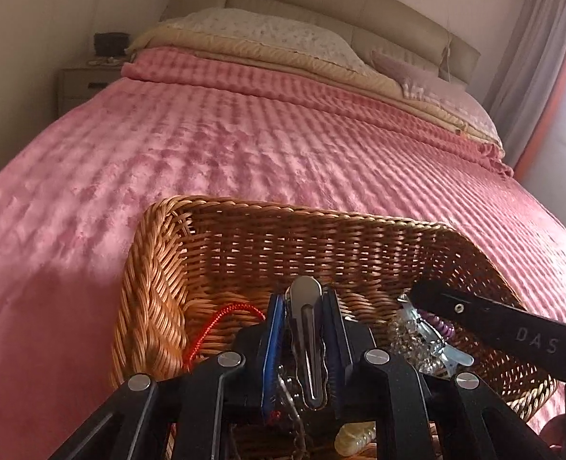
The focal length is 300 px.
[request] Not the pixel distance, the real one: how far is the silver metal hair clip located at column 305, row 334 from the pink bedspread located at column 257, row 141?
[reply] 376 mm.
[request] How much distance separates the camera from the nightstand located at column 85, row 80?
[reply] 1037 mm.
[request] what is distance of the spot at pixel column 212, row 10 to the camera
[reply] 872 mm.
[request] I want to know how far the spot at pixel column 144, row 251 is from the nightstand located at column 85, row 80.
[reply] 1452 mm.
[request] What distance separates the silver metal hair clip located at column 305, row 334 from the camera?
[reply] 111 mm.
